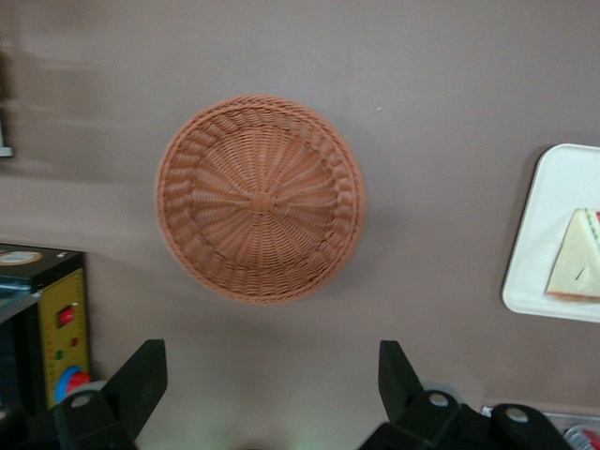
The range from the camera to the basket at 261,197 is 541 millimetres.
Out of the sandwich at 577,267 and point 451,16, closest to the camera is point 451,16.
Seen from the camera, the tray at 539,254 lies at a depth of 561 millimetres.
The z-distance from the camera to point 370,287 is 586 millimetres.
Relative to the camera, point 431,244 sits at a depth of 565 millimetres.
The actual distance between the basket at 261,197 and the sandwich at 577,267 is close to 503 millimetres.
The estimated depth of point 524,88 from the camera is 505 millimetres.
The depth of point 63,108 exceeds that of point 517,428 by 444 millimetres.
